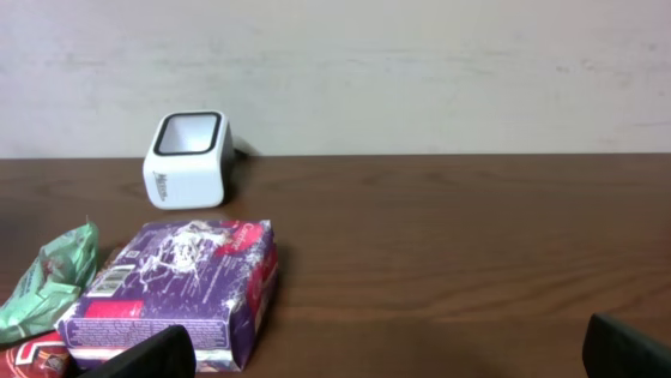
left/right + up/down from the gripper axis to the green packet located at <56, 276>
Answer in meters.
left 0.264 meters, then down 0.105 meters

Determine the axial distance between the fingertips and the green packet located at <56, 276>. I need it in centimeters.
19.0 centimeters

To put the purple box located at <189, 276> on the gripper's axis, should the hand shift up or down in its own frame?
down

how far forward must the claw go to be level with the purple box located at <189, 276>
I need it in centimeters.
16.1 centimeters

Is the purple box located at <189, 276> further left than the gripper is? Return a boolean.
true

